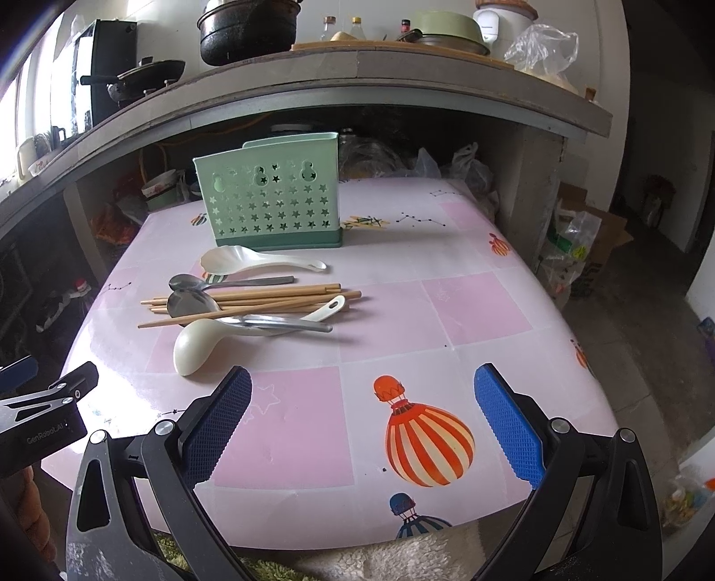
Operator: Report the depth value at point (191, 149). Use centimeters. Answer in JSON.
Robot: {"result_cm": 85.8}
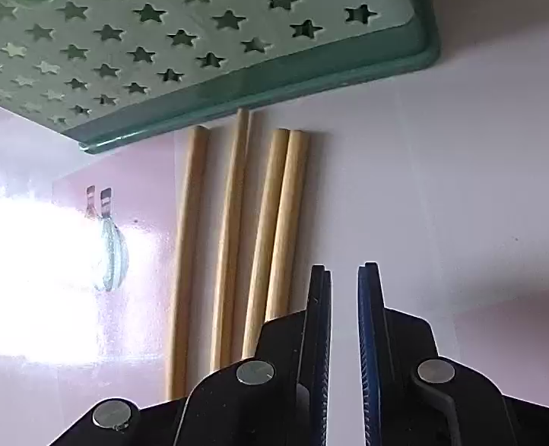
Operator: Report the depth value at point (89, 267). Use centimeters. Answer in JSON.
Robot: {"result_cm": 19.6}
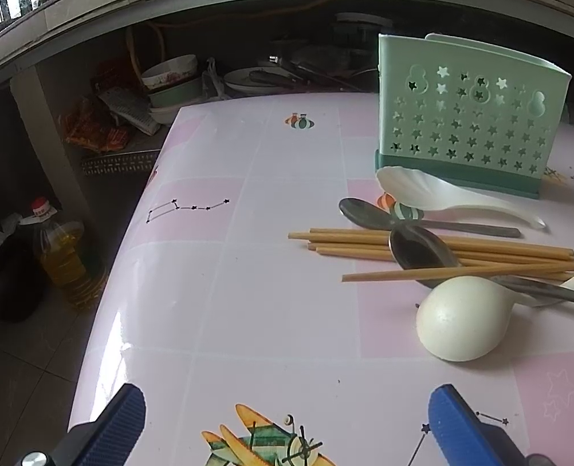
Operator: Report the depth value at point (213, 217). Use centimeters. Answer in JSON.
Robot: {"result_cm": 30.1}
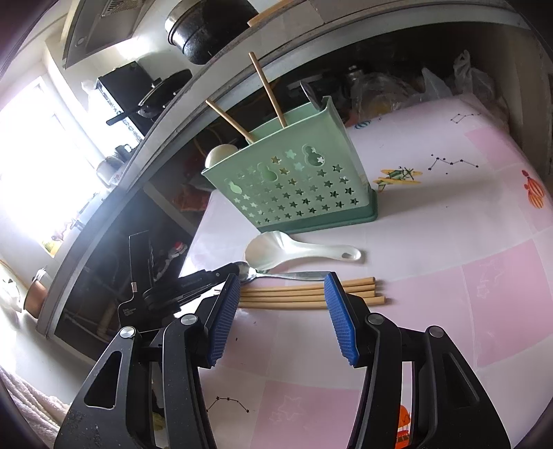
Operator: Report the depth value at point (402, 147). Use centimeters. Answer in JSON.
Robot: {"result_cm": 27.4}
